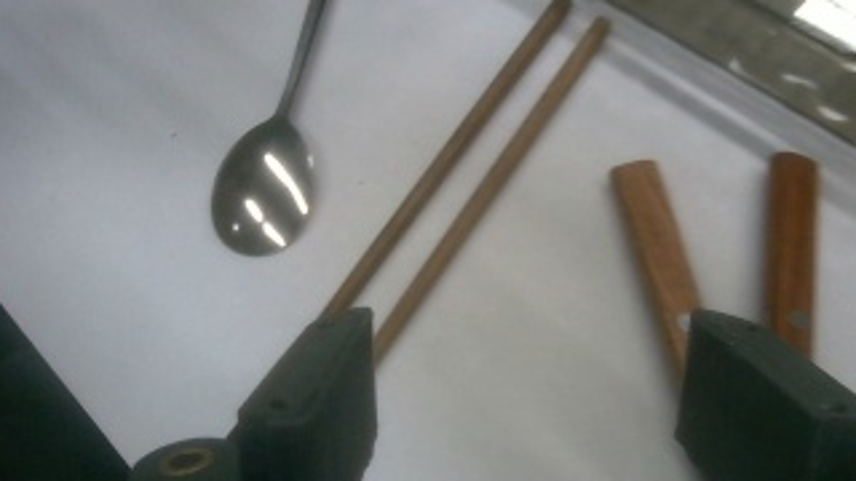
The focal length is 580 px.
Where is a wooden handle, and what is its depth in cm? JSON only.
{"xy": [640, 188], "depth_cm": 19.4}
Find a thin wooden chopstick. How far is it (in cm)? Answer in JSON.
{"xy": [533, 44], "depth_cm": 22.5}
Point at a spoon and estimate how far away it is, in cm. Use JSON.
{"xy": [260, 191], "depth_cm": 21.2}
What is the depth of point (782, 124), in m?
0.21
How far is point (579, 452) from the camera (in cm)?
17.5
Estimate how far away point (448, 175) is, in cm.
21.1
